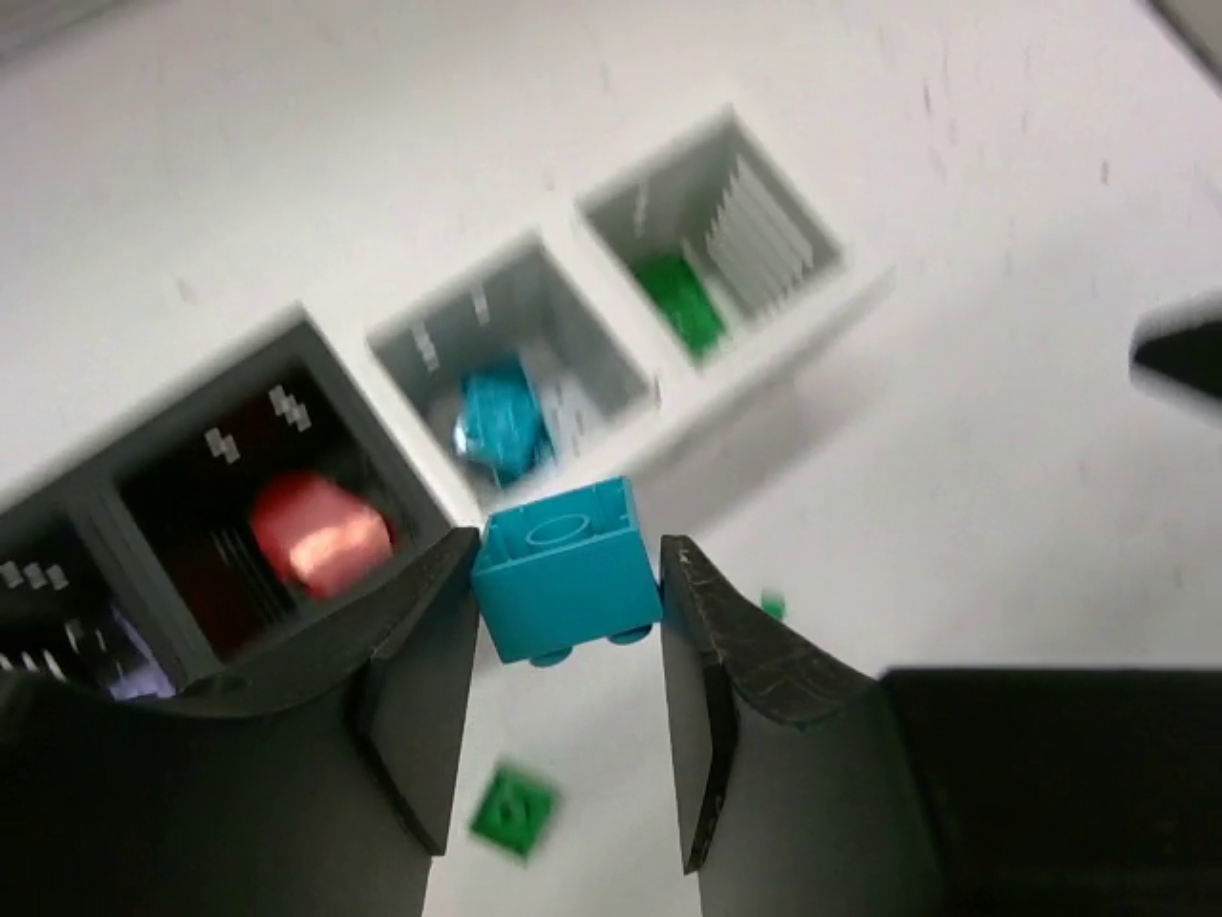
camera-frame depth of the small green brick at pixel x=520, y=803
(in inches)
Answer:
Around 13.5 in.
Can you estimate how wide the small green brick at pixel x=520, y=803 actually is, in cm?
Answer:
Around 3.1 cm.
